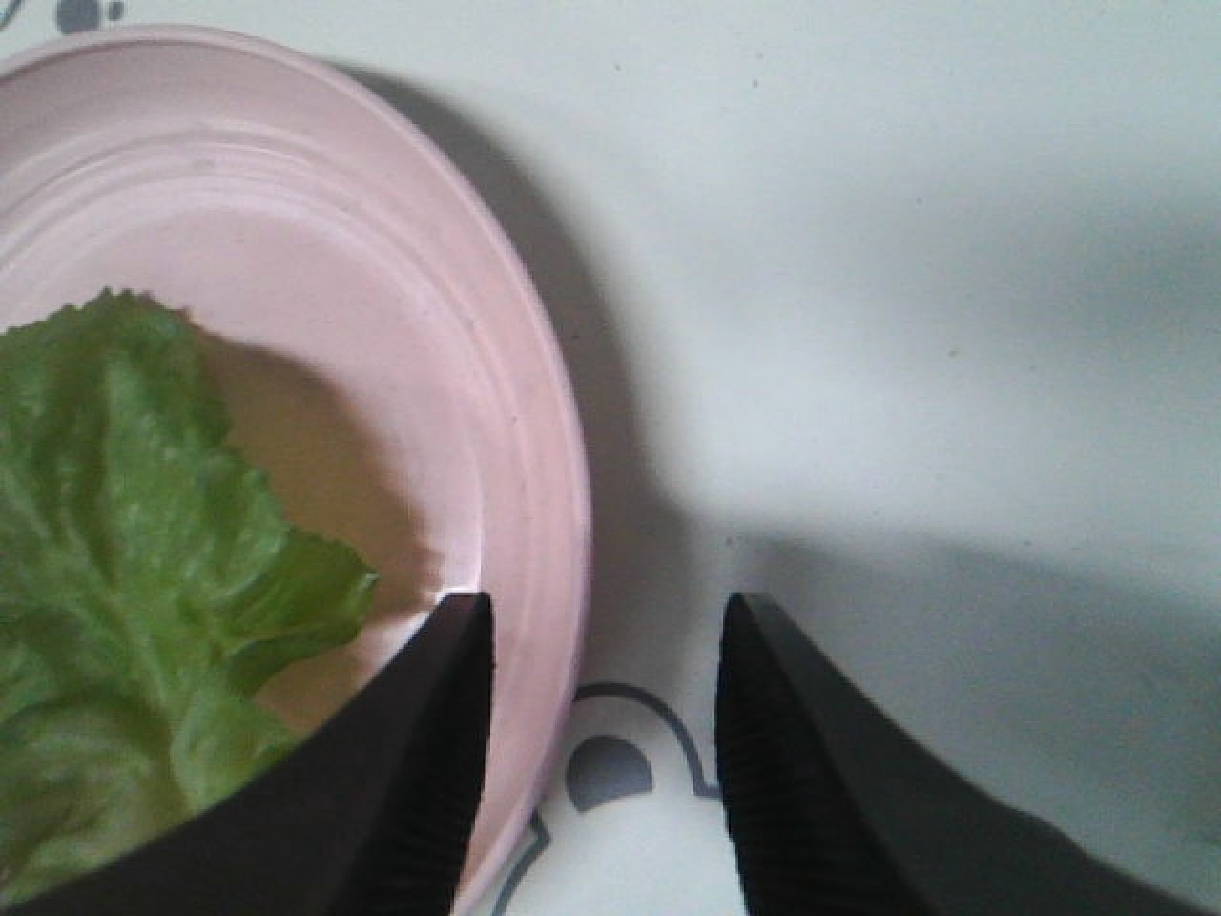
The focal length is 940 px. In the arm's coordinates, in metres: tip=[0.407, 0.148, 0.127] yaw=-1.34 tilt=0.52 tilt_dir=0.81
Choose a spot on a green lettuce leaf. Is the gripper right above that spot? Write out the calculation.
Green lettuce leaf: at (163, 590)
Where the gripper would land: (700, 608)
Gap right in the picture ≈ -0.096 m
Gap up in the picture ≈ 0.001 m
Picture right, in the arm's axes = (cos(yaw), sin(yaw)) = (cos(-1.34), sin(-1.34)) = (0.229, -0.973)
Picture up, in the arm's axes = (-sin(yaw), cos(yaw)) = (0.973, 0.229)
Move = gap right × picture right + gap up × picture up = -0.096 × (0.229, -0.973) + 0.001 × (0.973, 0.229) = (-0.021, 0.094) m
Goal = tip + move = (0.407, 0.148) + (-0.021, 0.094) = (0.386, 0.242) m
Distance to move = √((-0.021)² + 0.094²) = 0.096 m
Lined up (within 0.02 m)? 0.096 ≥ 0.02, so no
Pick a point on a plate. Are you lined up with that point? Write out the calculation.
Plate: at (205, 170)
Where the gripper would land: (700, 608)
Gap right in the picture ≈ -0.114 m
Gap up in the picture ≈ 0.091 m
Picture right, in the arm's axes = (cos(yaw), sin(yaw)) = (cos(-1.34), sin(-1.34)) = (0.229, -0.973)
Picture up, in the arm's axes = (-sin(yaw), cos(yaw)) = (0.973, 0.229)
Move = gap right × picture right + gap up × picture up = -0.114 × (0.229, -0.973) + 0.091 × (0.973, 0.229) = (0.062, 0.132) m
Goal = tip + move = (0.407, 0.148) + (0.062, 0.132) = (0.469, 0.280) m
Distance to move = √(0.062² + 0.132²) = 0.146 m
Lined up (within 0.02 m)? 0.146 ≥ 0.02, so no
